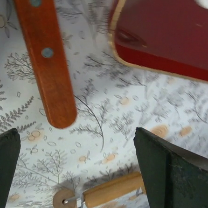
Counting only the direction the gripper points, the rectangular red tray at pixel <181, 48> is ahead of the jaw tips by 77 millimetres.
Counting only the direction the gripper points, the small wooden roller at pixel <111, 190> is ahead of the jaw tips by 8 millimetres.
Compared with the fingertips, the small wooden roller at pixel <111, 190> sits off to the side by 48 millimetres to the right.
